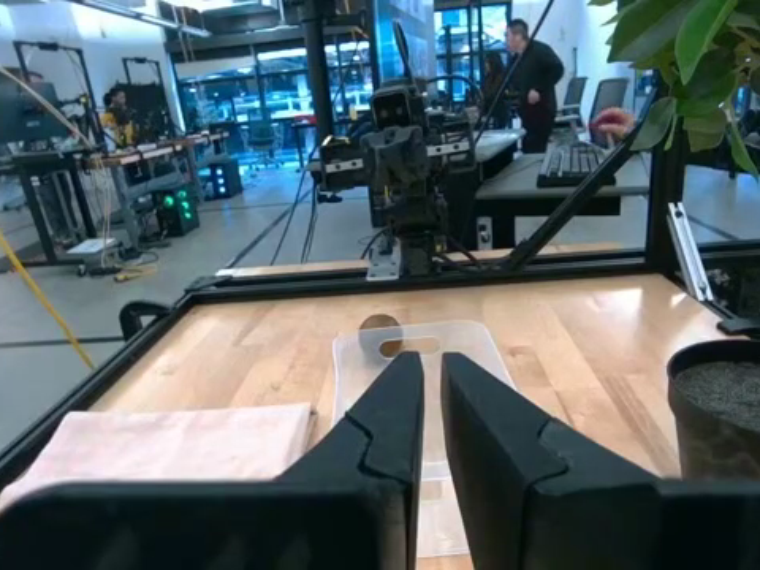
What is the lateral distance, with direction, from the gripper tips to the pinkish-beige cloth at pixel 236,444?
13.9 centimeters left, more or less.
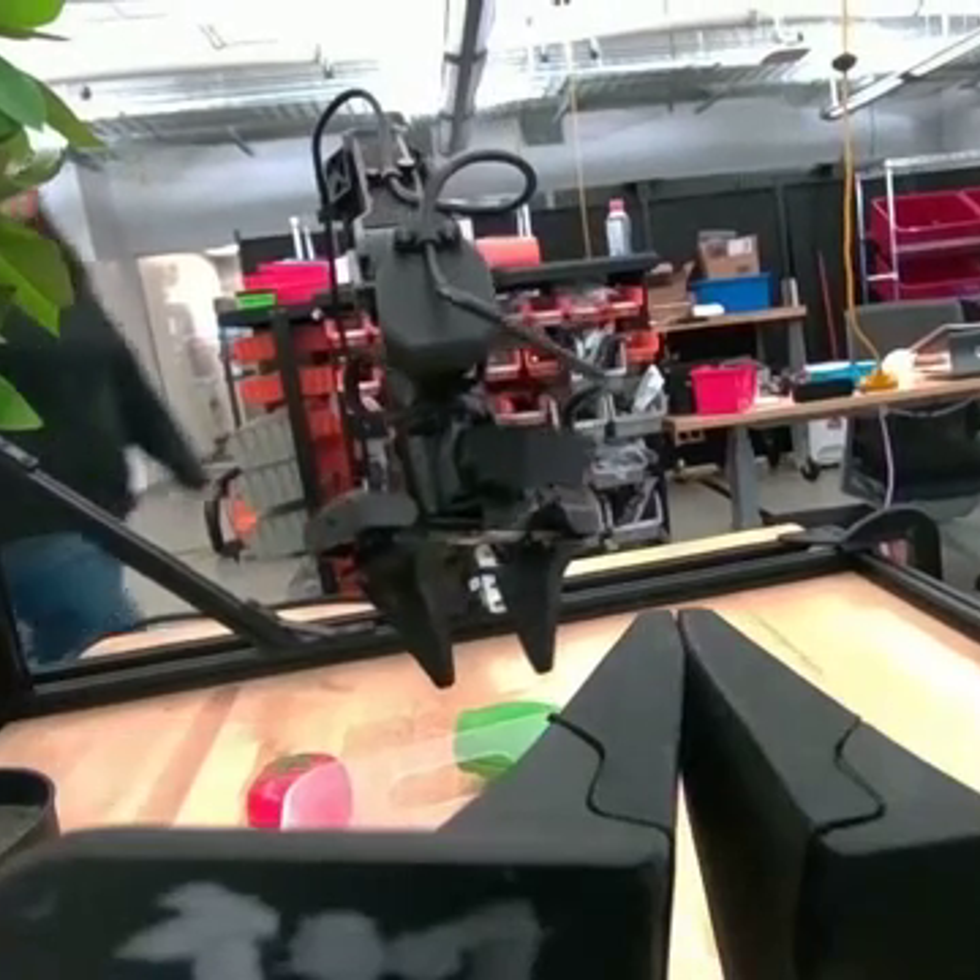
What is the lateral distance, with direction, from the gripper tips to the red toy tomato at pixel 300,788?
15.9 centimeters left, more or less.
